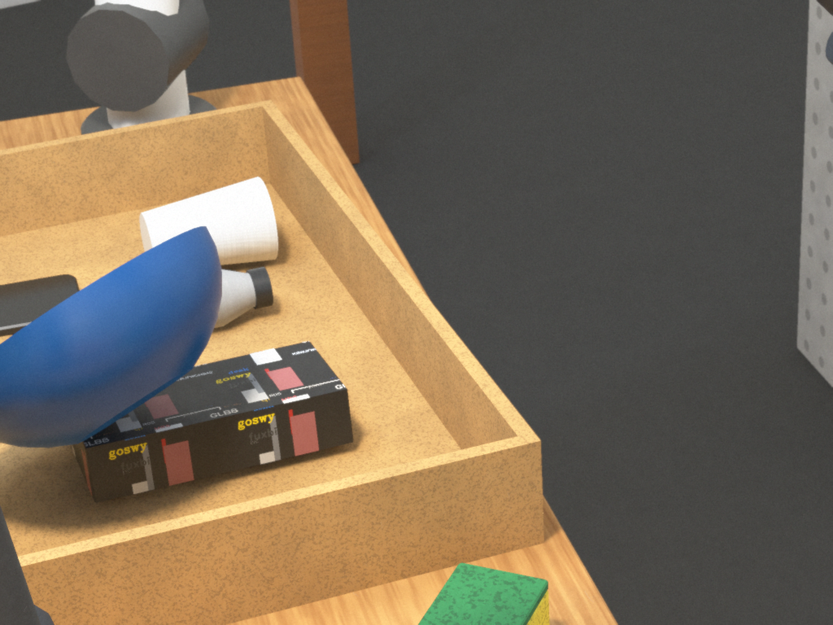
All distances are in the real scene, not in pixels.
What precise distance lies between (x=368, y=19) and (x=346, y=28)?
808 millimetres

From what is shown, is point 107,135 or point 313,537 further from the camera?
point 107,135

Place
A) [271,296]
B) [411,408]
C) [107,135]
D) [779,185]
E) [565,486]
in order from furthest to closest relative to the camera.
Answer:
[779,185] > [565,486] > [107,135] > [271,296] > [411,408]

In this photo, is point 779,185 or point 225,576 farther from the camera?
point 779,185

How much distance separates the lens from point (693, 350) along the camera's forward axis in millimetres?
3002

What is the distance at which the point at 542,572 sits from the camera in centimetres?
122.4

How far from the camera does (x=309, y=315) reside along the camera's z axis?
5.005ft

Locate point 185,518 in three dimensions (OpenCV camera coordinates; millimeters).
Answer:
(-133, 119, 1164)

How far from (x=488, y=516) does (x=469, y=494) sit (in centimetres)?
2.2

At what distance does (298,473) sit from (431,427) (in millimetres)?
101

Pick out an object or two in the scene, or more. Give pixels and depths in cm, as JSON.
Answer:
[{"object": "cup", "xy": [225, 219], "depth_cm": 156.4}]

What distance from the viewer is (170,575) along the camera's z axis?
1.17m

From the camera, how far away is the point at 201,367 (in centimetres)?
138.4

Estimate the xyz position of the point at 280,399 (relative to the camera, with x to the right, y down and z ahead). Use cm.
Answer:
(-9.0, 5.8, 132.4)

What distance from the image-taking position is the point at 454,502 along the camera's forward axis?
1214 millimetres

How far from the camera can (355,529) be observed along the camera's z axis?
1198mm

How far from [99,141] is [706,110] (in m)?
2.28

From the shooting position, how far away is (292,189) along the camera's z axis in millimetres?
1664
